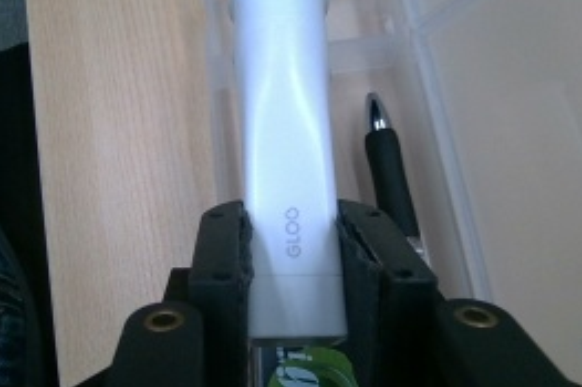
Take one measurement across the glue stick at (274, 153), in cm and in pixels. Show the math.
True span ≈ 1.9 cm
Opposite edges: (243, 155), (329, 150)
Span in the image = sqrt((329 - 243)^2 + (155 - 150)^2) = 86 px
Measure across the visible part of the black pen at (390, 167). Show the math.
True span ≈ 1.2 cm
Opposite edges: (370, 172), (404, 164)
Span in the image = sqrt((404 - 370)^2 + (172 - 164)^2) = 35 px
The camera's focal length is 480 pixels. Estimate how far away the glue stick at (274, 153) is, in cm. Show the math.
Depth = focal length * true span / span in the image = 480 * 1.9 / 86 = 10.6 cm
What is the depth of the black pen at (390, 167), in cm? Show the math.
Depth = focal length * true span / span in the image = 480 * 1.2 / 35 = 16.5 cm
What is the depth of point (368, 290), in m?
0.08
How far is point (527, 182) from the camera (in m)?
0.17
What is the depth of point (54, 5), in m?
0.20
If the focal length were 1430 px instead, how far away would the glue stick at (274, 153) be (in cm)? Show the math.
Depth = focal length * true span / span in the image = 1430 * 1.9 / 86 = 31.6 cm
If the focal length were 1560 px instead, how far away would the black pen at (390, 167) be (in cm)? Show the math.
Depth = focal length * true span / span in the image = 1560 * 1.2 / 35 = 53.5 cm
